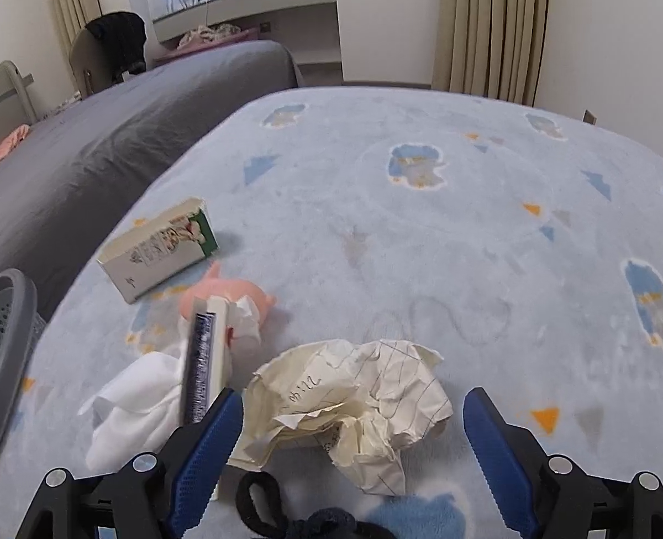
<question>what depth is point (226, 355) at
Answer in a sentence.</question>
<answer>Point (226, 355) is at a depth of 0.133 m.</answer>
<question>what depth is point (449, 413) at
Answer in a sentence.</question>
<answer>Point (449, 413) is at a depth of 0.101 m.</answer>
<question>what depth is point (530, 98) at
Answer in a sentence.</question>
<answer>Point (530, 98) is at a depth of 1.373 m.</answer>
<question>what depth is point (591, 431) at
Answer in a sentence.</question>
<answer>Point (591, 431) is at a depth of 0.118 m.</answer>
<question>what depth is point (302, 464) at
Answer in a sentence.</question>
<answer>Point (302, 464) is at a depth of 0.132 m.</answer>
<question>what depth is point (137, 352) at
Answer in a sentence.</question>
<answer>Point (137, 352) is at a depth of 0.183 m.</answer>
